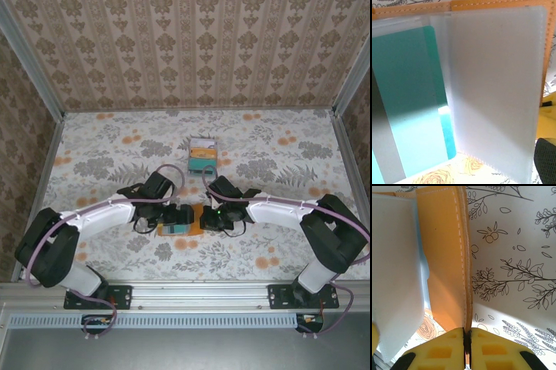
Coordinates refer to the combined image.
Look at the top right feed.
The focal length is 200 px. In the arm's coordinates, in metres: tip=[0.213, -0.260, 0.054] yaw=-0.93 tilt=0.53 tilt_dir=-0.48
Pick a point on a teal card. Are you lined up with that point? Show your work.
Teal card: at (401, 107)
Where the gripper would land: (423, 128)
Gap right in the picture: about -0.012 m
Gap up in the picture: about 0.015 m
Picture right, in the arm's axes = (cos(yaw), sin(yaw)) = (cos(-0.93), sin(-0.93)) = (0.598, -0.802)
Picture up, in the arm's axes = (-sin(yaw), cos(yaw)) = (0.802, 0.598)
Move = gap right * picture right + gap up * picture up = -0.012 * (0.598, -0.802) + 0.015 * (0.802, 0.598) = (0.005, 0.019) m
Target = tip + move = (0.213, -0.260) + (0.005, 0.019) = (0.218, -0.241) m
Length of the move = sqrt(0.005^2 + 0.019^2) = 0.01965 m
Lined up (within 0.02 m)? 0.01965 < 0.02, so yes
